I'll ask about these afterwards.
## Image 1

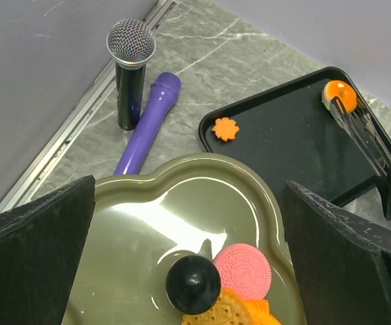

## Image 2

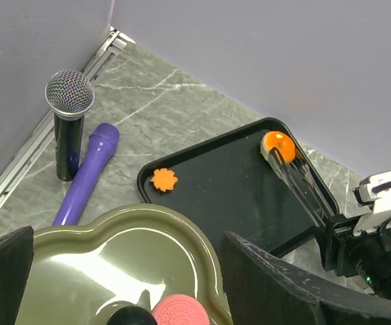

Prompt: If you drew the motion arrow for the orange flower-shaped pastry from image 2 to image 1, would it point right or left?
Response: Right

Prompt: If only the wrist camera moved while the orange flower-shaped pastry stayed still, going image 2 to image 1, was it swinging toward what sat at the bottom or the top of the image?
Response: The bottom

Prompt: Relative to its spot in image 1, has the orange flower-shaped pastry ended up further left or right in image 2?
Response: Left

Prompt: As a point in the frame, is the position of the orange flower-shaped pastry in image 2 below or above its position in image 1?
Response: Below

